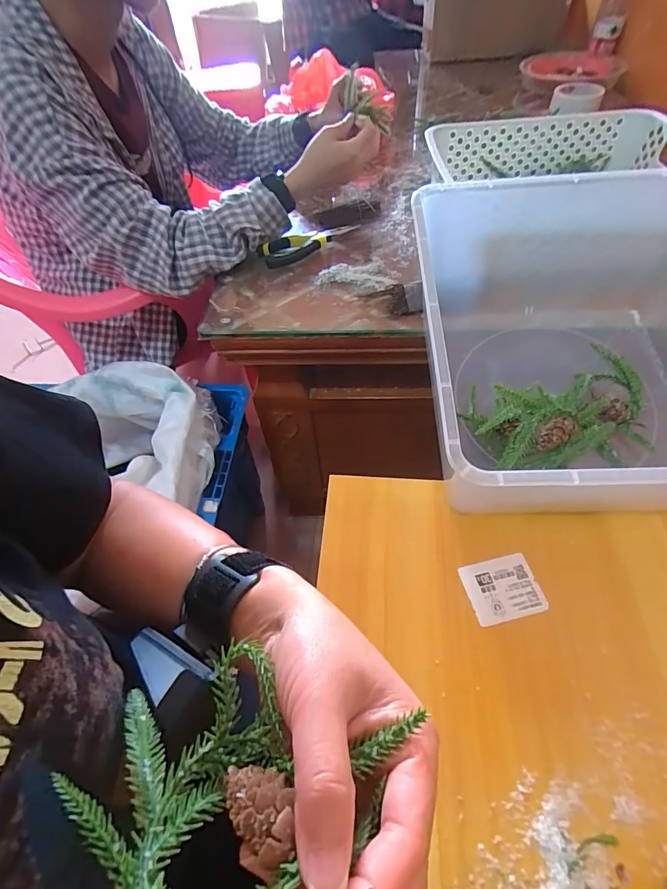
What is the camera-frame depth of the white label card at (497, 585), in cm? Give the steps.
Edges: (468, 600), (537, 581)
True span parallel to the image plane ≈ 5.9 cm
Span in pixels = √((537 - 468)² + (600 - 581)²) = 72 px
Focal length ≈ 420 px
Distance from the camera = focal length · true span / span in pixels = 420 · 5.9 / 72 = 34.4 cm
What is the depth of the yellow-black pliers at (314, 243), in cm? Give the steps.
Edges: (266, 265), (359, 226)
True span parallel to the image plane ≈ 14.6 cm
Span in pixels = √((359 - 266)² + (265 - 226)²) = 101 px
Distance from the camera = focal length · true span / span in pixels = 420 · 14.6 / 101 = 60.7 cm
